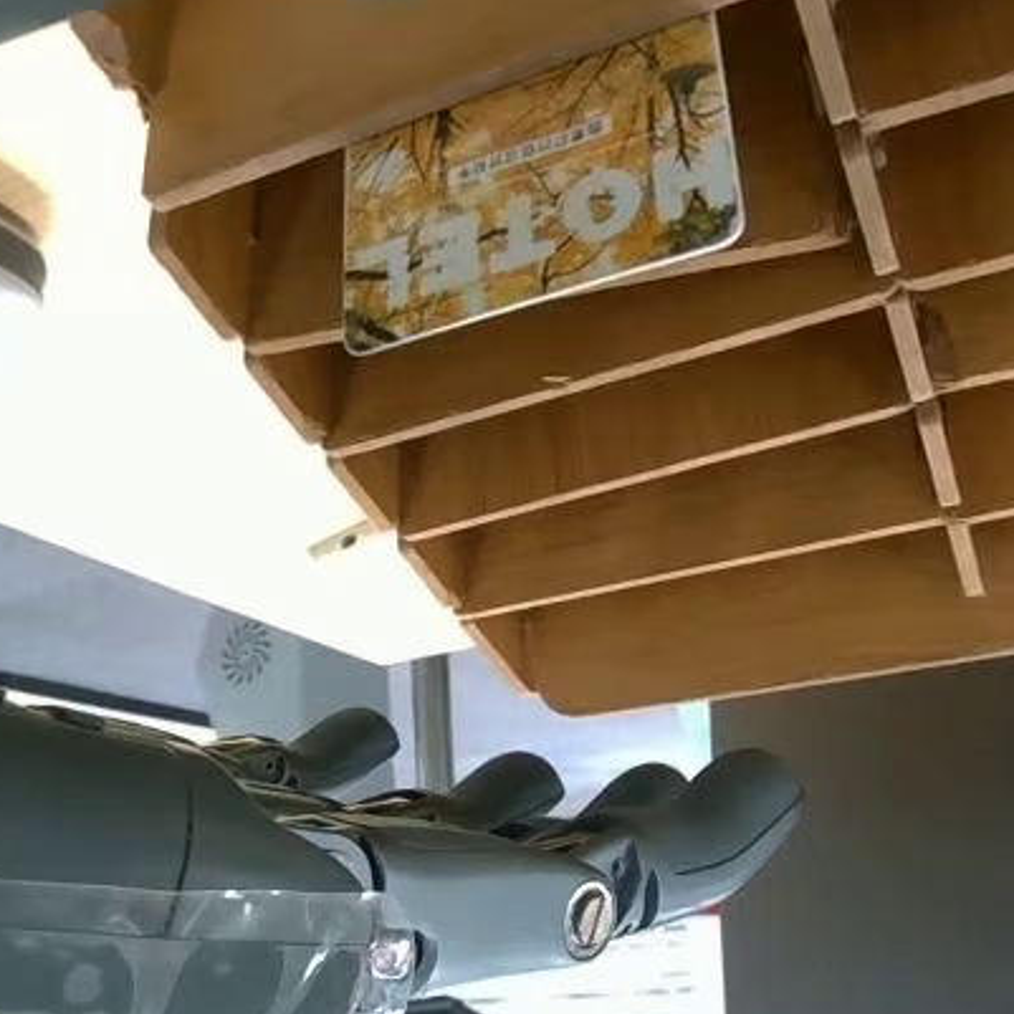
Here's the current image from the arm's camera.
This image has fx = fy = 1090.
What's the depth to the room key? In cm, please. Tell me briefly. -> I'd estimate 13.9 cm.
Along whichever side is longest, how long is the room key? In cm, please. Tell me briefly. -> It comes to about 5.5 cm.
